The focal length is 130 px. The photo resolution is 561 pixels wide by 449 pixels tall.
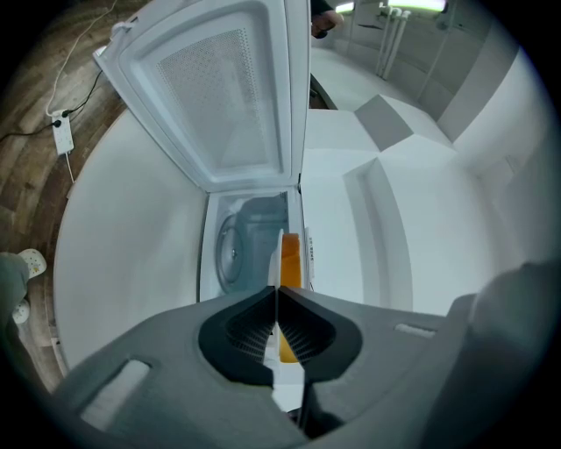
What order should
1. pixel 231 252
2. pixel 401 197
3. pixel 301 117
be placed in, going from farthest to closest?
1. pixel 401 197
2. pixel 231 252
3. pixel 301 117

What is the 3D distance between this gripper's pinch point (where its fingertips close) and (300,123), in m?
0.21

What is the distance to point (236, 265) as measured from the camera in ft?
1.35

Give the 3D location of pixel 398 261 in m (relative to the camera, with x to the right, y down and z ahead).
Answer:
(0.549, 0.179, 0.478)

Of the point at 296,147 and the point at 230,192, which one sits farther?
the point at 230,192

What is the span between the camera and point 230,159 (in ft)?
0.77

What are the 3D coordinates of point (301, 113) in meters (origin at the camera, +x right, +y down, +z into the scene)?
(0.029, -0.151, 0.150)

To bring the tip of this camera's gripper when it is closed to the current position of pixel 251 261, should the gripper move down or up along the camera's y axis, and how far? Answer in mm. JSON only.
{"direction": "down", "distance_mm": 104}

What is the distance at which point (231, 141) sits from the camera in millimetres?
199

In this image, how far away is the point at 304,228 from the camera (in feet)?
0.94

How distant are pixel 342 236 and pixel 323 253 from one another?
0.13 m

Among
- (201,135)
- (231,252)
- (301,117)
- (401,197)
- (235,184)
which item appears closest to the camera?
(301,117)

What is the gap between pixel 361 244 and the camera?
60.5cm

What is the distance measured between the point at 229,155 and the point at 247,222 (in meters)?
0.35

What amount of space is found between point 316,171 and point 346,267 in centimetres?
53.2

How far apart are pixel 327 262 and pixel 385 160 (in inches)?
25.02

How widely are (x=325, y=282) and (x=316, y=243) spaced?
191 mm

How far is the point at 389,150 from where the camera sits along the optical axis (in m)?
0.52

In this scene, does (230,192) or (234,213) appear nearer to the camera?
(230,192)

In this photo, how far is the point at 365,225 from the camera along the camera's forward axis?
2.076ft

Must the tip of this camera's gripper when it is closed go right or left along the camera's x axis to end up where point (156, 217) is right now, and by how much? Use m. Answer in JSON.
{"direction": "left", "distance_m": 0.218}

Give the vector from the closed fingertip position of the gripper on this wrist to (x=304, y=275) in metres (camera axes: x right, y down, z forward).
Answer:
(0.043, 0.054, 0.147)

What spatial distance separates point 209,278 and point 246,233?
0.956ft

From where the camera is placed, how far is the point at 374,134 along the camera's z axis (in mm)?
571

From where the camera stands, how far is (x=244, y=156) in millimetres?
233

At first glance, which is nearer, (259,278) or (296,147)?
(296,147)

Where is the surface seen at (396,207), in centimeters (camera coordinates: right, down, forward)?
(53.8, -7.3, 49.0)
